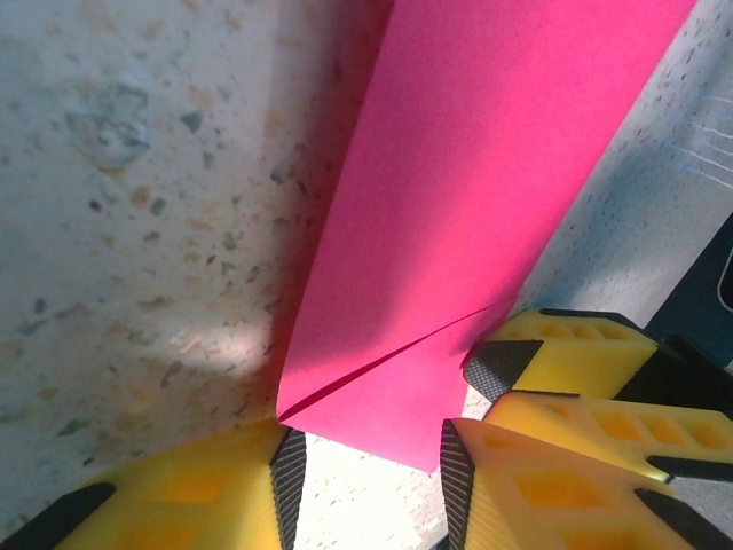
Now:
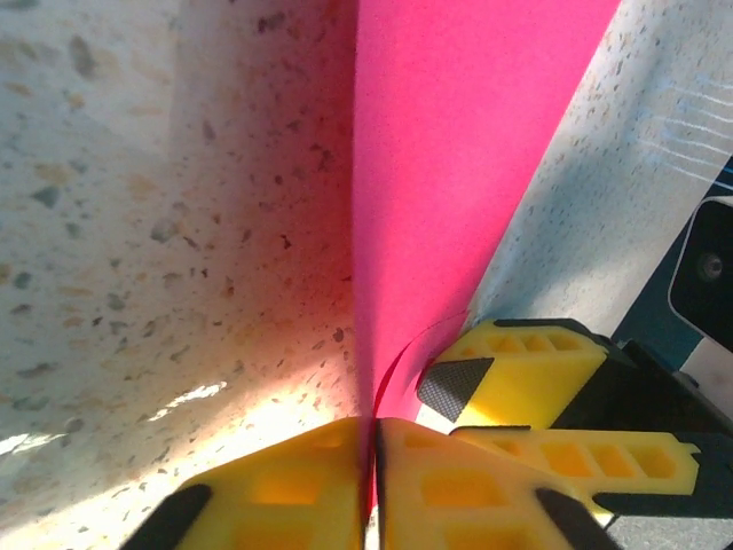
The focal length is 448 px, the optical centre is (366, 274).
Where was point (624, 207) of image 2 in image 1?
[667, 207]
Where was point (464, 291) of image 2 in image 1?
[520, 276]
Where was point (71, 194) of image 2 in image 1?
[214, 124]
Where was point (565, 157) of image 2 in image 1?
[627, 145]
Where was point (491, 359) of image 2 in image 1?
[541, 341]
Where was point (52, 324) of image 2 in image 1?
[174, 259]
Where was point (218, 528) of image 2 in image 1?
on the gripper
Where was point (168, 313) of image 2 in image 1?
[272, 262]
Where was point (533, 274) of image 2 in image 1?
[578, 267]
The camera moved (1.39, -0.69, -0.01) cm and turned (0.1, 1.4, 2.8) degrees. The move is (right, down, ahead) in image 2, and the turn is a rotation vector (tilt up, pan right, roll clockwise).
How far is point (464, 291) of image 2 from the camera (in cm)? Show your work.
Same point in image 1: (520, 276)
Lens distortion: small
Without the rotation = (520, 276) rotated by (-0.1, -1.4, -2.8) degrees = (508, 270)
Disparity in x = 508 - 464 = 44 px
Pixels from centre = 508 - 366 = 142 px
Depth = (focal length * move right - pixels from centre * move ahead) / disparity = (448 * 1.39 - 142 * (-0.01)) / 44 = (622.72 - (-1.42)) / 44 = 624.14 / 44 = 14.2 cm
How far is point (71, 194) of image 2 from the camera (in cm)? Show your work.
Same point in image 1: (214, 124)
Lens distortion: small
Without the rotation = (214, 124) rotated by (-0.1, -1.4, -2.8) degrees = (195, 131)
Disparity in x = 195 - 71 = 124 px
Pixels from centre = 195 - 366 = -171 px
Depth = (focal length * move right - pixels from centre * move ahead) / disparity = (448 * 1.39 - (-171) * (-0.01)) / 124 = (622.72 - 1.71) / 124 = 621.01 / 124 = 5.0 cm
